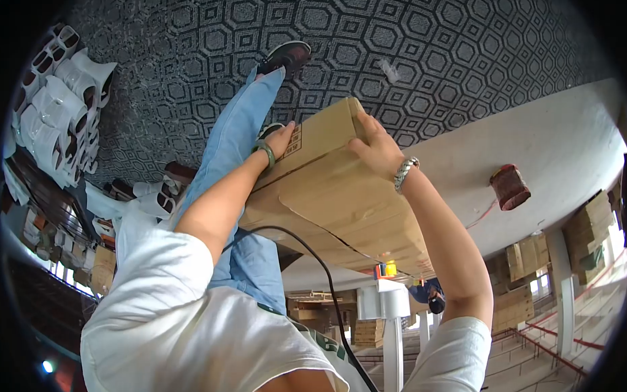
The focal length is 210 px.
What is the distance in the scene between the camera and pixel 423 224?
255 mm

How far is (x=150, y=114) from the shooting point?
695mm

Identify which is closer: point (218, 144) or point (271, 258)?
point (218, 144)

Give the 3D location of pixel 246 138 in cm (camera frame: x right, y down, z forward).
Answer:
(-17.0, -14.6, 49.4)

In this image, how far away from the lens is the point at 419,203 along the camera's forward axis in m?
0.26

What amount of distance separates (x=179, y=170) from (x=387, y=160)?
113.2 centimetres

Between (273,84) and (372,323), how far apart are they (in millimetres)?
6557

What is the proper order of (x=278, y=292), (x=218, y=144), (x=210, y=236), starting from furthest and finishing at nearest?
(x=278, y=292), (x=218, y=144), (x=210, y=236)

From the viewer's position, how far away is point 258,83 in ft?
1.75

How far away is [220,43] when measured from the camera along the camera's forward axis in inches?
20.17

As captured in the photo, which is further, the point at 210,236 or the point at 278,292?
the point at 278,292

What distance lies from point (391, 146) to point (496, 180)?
137.7cm

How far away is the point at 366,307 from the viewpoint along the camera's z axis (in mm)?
4792

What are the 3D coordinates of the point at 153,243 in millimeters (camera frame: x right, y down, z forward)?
(-192, 55, 190)

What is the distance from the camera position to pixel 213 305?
17.7 centimetres

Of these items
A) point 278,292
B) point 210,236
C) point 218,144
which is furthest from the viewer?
point 278,292

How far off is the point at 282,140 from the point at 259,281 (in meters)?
0.36

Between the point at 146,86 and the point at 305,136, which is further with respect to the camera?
the point at 146,86

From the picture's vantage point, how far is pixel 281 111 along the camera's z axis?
0.80 m

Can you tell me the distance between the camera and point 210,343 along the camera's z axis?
0.13 meters

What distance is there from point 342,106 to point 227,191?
11.05 inches

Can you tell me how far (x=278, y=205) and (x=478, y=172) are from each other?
162.0cm

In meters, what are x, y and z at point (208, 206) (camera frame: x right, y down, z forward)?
(-0.161, 0.016, 0.291)
